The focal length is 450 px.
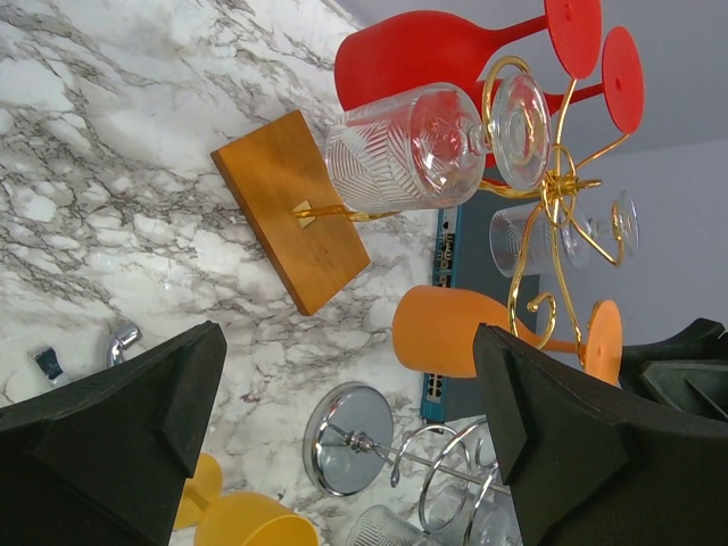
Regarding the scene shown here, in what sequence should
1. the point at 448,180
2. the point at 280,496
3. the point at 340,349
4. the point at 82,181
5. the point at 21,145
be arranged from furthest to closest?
1. the point at 340,349
2. the point at 280,496
3. the point at 82,181
4. the point at 21,145
5. the point at 448,180

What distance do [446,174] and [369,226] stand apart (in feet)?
1.280

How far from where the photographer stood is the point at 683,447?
54mm

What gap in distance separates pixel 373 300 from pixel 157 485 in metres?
0.531

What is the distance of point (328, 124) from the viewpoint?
0.572 metres

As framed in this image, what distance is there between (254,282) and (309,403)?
0.562 feet

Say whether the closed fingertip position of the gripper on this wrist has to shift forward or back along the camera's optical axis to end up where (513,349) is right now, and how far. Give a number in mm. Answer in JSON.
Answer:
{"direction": "back", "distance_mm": 32}

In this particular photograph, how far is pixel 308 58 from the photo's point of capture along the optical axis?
1.801 ft

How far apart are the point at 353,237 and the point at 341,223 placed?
0.084ft

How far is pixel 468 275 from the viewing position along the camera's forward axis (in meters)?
0.715

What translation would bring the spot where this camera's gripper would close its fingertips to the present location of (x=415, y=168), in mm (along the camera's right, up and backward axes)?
(32, 76, -82)

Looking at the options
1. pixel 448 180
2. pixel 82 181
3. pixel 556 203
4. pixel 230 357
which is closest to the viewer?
pixel 448 180

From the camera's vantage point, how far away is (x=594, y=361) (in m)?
0.304

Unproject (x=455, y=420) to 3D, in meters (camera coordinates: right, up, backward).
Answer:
(0.152, -0.245, -0.769)

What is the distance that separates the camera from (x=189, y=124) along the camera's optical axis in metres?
0.447

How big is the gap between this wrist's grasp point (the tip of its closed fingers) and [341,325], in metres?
0.447

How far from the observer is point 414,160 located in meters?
0.230

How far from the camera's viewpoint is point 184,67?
0.443m

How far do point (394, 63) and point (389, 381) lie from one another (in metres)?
0.461

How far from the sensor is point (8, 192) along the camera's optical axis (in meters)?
0.349

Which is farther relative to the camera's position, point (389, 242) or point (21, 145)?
point (389, 242)

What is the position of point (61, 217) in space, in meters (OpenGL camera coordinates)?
(-0.259, 0.051, -0.374)

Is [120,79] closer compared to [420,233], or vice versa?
[120,79]

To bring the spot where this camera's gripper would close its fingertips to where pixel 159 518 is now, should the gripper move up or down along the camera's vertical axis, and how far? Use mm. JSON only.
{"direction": "down", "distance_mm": 39}

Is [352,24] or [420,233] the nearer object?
[352,24]

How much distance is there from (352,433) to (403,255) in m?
0.266

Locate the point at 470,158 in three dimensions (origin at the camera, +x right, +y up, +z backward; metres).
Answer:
(0.056, 0.065, -0.242)
